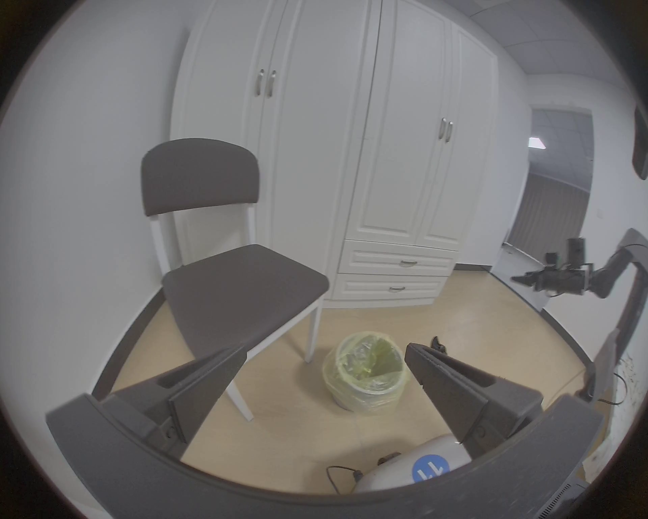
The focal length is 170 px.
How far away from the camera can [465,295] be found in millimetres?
1323

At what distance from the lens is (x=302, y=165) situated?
62.5cm

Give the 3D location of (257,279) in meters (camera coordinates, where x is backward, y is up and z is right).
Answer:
(-0.451, -0.051, -0.176)

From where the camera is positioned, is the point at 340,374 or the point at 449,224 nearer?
the point at 340,374

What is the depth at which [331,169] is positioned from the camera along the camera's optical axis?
0.647 meters

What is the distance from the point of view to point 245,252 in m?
0.573

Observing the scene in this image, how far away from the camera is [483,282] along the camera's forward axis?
1612 millimetres

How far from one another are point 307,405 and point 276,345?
0.304m

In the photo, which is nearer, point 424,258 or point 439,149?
point 439,149

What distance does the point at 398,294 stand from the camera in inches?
40.64

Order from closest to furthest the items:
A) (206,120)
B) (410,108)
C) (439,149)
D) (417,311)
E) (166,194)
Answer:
(166,194), (206,120), (410,108), (439,149), (417,311)

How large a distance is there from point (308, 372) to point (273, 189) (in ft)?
2.487

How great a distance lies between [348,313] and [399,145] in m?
0.901

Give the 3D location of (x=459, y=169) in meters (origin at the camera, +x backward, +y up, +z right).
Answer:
(-0.690, 0.467, 0.698)

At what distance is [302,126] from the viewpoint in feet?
1.815

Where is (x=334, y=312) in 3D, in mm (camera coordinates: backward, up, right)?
(-1001, -302, 69)

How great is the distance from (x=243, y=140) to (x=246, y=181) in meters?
0.185

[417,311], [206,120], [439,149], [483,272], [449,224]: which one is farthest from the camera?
[483,272]

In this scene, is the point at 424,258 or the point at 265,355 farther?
the point at 424,258

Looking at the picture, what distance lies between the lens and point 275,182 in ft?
2.110

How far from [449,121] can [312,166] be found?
700mm

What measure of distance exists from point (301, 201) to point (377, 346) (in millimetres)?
629

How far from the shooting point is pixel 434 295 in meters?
1.097
